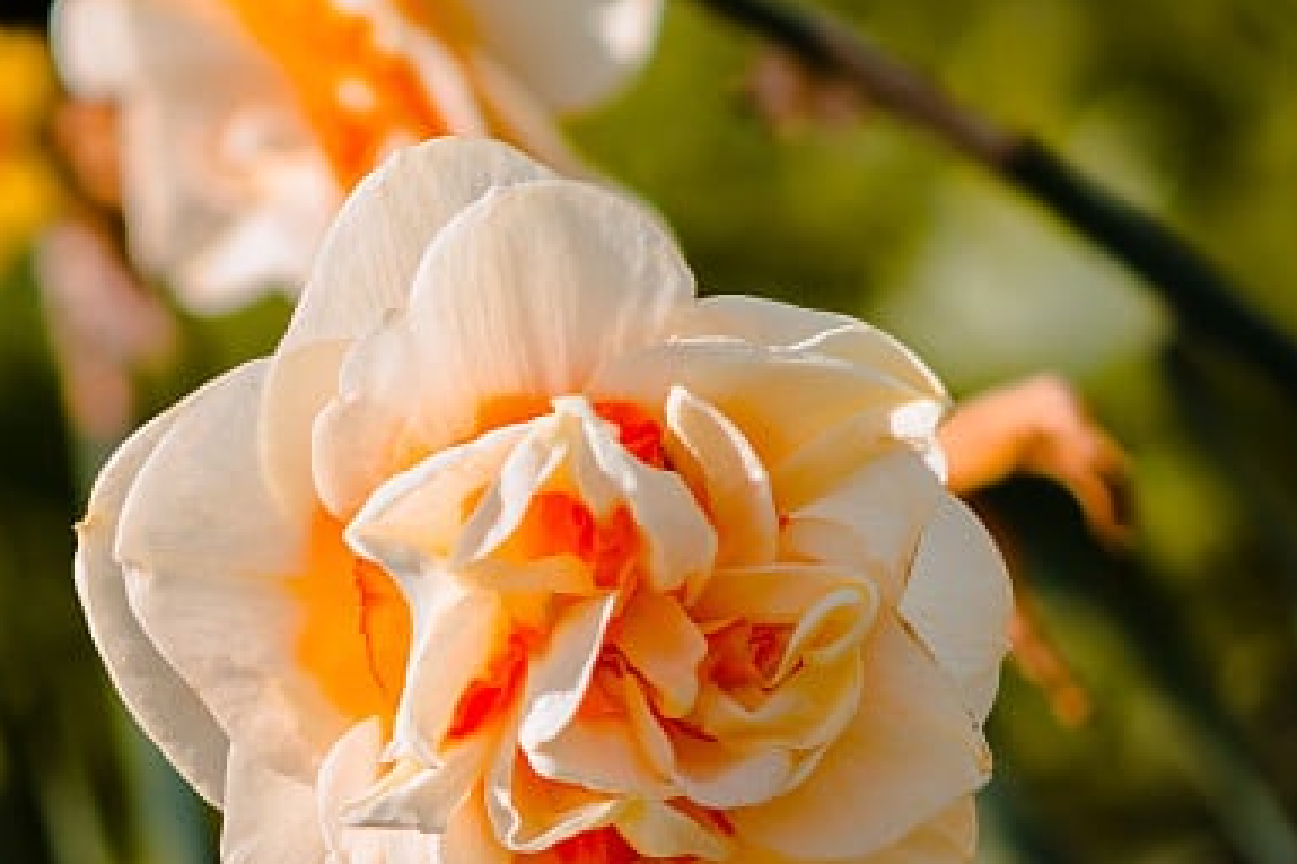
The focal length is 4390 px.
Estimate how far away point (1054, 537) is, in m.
0.465
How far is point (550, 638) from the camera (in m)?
0.328
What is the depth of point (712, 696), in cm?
32.8
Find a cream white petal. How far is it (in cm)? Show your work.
Position in the image: (228, 570)
Edge pixels: (198, 391), (275, 767)
Size in pixels = √((275 - 198)² + (767 - 391)²) = 384 px
True size ≈ 3.0 cm
Distance = focal length · true size / size in pixels = 4390 · 3.0 / 384 = 34.3 cm
